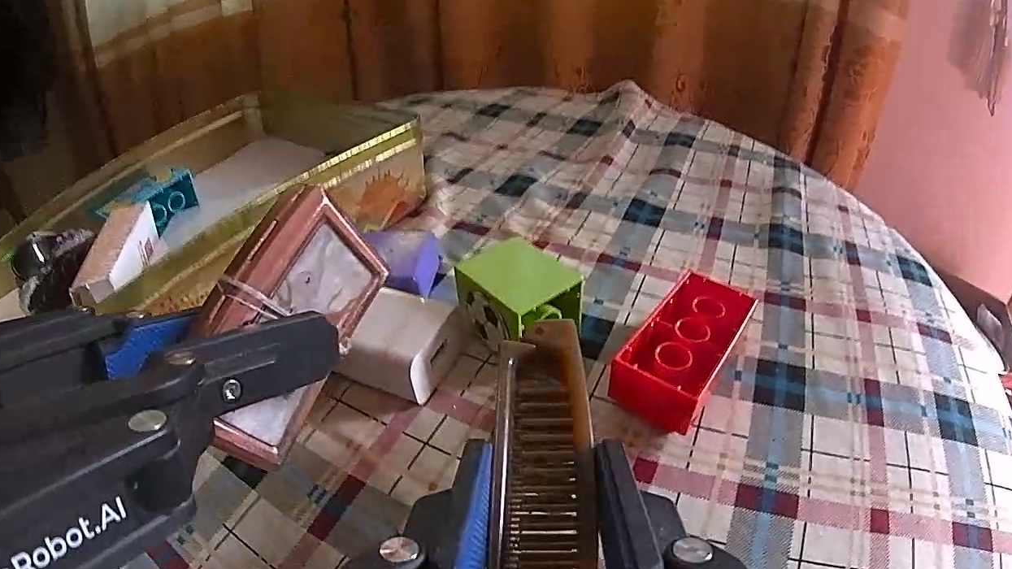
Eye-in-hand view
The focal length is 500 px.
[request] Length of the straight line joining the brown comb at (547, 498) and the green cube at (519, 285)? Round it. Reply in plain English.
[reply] Best guess: 9 cm.
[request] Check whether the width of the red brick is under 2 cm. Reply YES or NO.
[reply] NO
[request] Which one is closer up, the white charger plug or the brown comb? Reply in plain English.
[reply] That's the brown comb.
